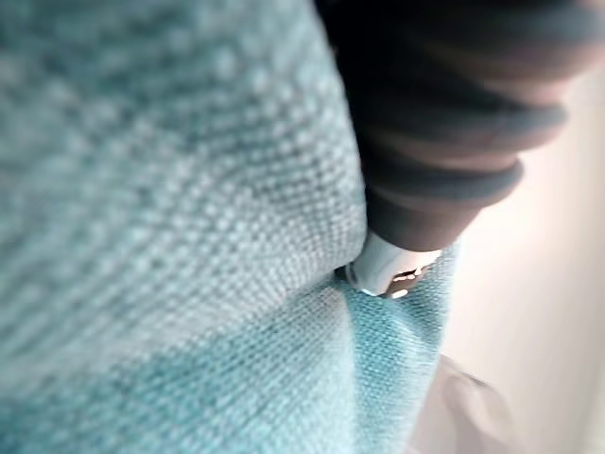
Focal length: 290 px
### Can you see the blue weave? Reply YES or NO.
YES

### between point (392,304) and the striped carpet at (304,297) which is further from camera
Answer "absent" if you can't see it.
absent

